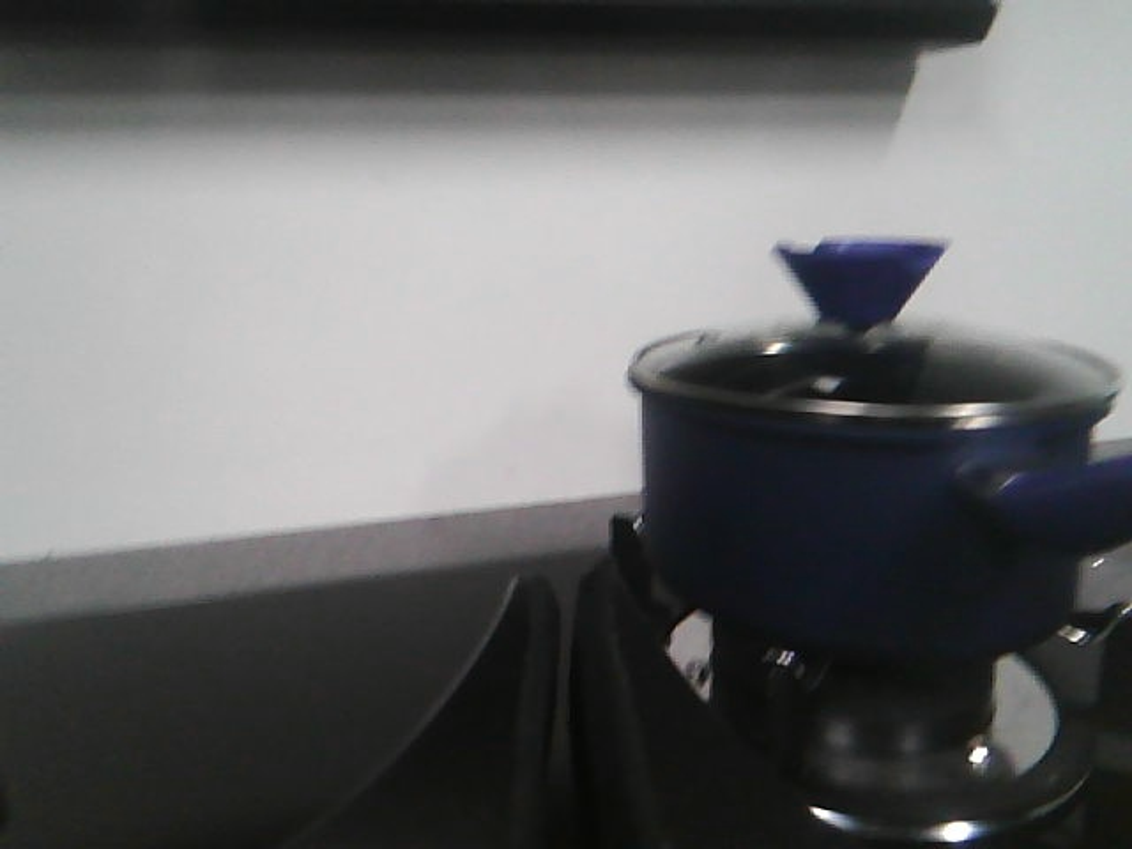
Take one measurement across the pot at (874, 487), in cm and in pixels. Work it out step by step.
True span ~ 13.8 cm
Edge pixels: (880, 243), (880, 660)
Span in the image = 660 - 243 = 417 px
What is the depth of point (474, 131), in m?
0.540
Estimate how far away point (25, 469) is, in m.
0.518
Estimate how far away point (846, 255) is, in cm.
30.0
